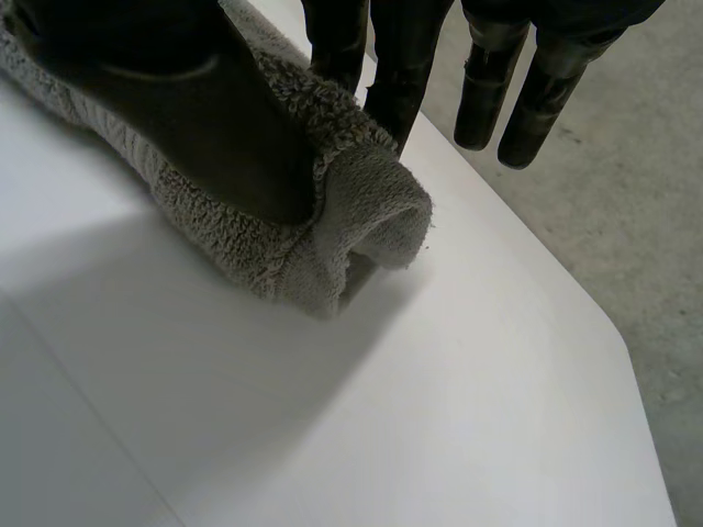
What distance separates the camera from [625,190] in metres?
0.506

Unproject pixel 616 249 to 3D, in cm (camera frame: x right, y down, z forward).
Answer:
(33.0, -1.2, 52.7)

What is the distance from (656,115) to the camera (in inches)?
18.63

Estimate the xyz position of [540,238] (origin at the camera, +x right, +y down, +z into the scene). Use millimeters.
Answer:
(251, -27, 560)

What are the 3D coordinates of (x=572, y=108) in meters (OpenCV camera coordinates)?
(0.265, -0.179, 0.505)

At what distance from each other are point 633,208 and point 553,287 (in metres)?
0.148

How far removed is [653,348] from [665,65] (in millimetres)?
333

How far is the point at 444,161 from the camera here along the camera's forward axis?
0.502 meters

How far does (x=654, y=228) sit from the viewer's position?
50.4 centimetres

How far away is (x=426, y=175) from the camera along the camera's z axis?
0.435m

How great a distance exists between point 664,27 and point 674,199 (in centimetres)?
18.3

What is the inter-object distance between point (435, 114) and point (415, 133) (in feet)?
0.313

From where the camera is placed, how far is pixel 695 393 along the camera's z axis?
532 millimetres

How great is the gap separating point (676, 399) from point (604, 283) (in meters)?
0.173

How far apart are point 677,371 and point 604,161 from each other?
279 millimetres

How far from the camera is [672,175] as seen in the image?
0.481 meters

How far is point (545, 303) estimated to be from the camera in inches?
16.49

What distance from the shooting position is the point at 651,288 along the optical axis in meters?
0.522
